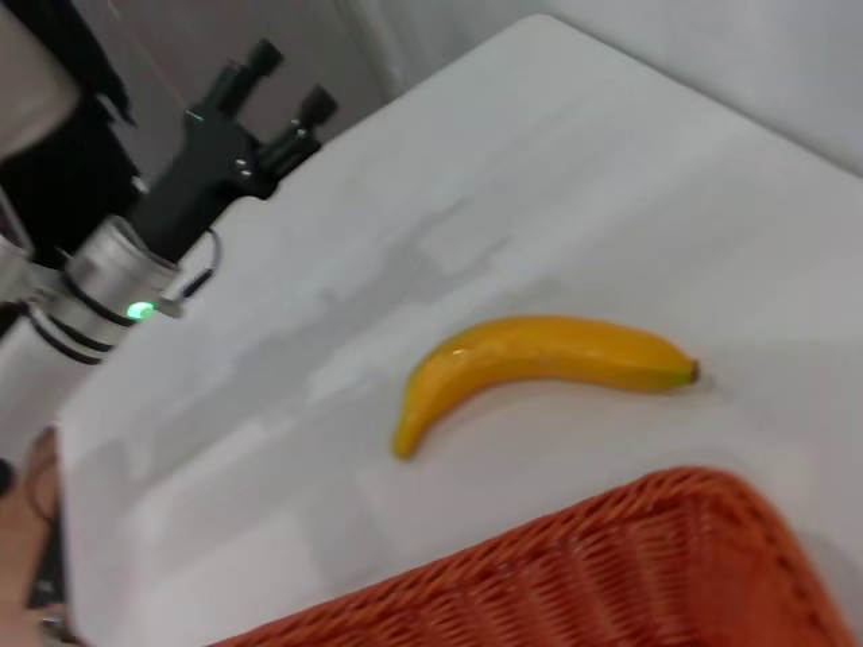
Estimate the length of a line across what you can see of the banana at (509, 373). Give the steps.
Physical size: about 15.9 cm
Edge pixels: (402, 402), (656, 335)
Size in pixels = sqrt((656 - 402)^2 + (402 - 335)^2) = 263 px
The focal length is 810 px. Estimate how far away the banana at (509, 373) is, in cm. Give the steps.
Depth = focal length * physical size / size in pixels = 810 * 15.9 / 263 = 49.0 cm
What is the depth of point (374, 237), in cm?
67.4
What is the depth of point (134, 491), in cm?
58.2
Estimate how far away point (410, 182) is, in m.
0.71
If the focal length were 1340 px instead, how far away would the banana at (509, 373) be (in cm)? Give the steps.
Depth = focal length * physical size / size in pixels = 1340 * 15.9 / 263 = 81.0 cm
